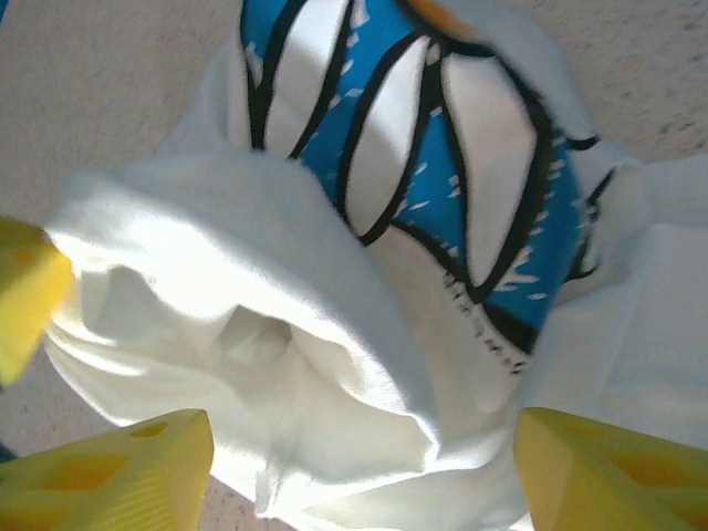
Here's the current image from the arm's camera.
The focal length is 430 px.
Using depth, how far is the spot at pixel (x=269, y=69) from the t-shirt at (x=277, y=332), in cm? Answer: 10.8 cm
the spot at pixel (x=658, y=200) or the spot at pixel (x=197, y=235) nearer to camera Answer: The spot at pixel (x=197, y=235)
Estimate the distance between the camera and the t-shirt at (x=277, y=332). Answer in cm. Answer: 18.1 cm
